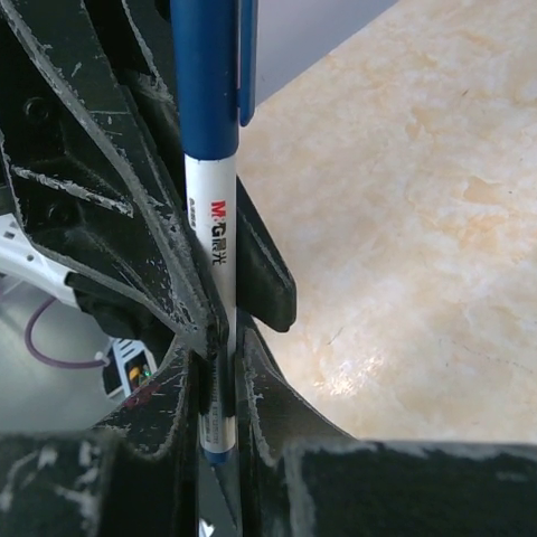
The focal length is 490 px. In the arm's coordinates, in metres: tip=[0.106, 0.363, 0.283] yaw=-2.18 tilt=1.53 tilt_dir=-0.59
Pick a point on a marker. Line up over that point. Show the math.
Marker: pixel (214, 22)
Going straight down, the gripper lands at: (223, 338)
Gap right in the picture ≈ 0.043 m
Gap up in the picture ≈ 0.005 m
Picture right, in the arm's axes = (cos(yaw), sin(yaw)) = (cos(-2.18), sin(-2.18)) = (-0.572, -0.820)
Picture up, in the arm's axes = (-sin(yaw), cos(yaw)) = (0.820, -0.572)
Move = gap right * picture right + gap up * picture up = 0.043 * (-0.572, -0.820) + 0.005 * (0.820, -0.572) = (-0.020, -0.038) m
New position = tip + move = (0.106, 0.363) + (-0.020, -0.038) = (0.086, 0.325) m
Length of the move = sqrt((-0.020)^2 + (-0.038)^2) = 0.043 m
Already lined up (within 0.02 m)? 0.043 >= 0.02, so no
